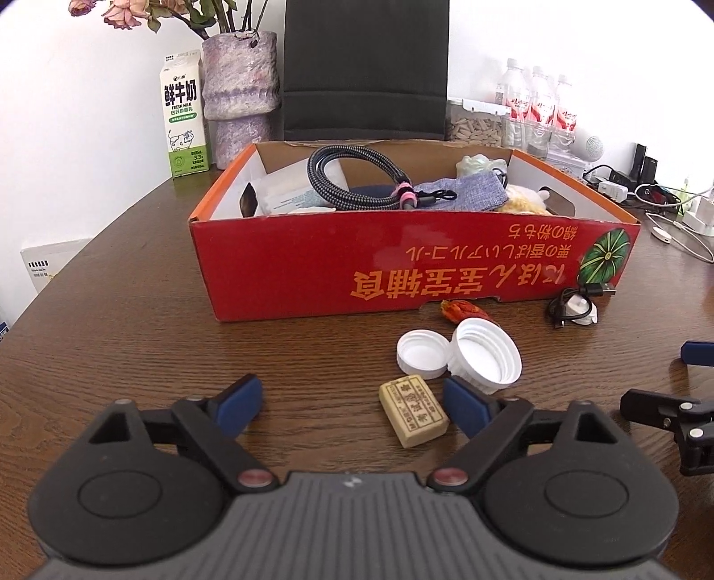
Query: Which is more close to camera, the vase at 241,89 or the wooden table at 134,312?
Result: The wooden table
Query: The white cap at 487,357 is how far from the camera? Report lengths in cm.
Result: Around 15.9 centimetres
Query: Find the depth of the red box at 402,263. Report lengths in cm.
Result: Around 18.9 centimetres
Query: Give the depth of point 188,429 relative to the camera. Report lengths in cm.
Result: Around 7.5 centimetres
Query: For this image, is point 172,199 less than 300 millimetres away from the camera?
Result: No
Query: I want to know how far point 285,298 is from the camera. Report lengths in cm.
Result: Around 19.6 centimetres
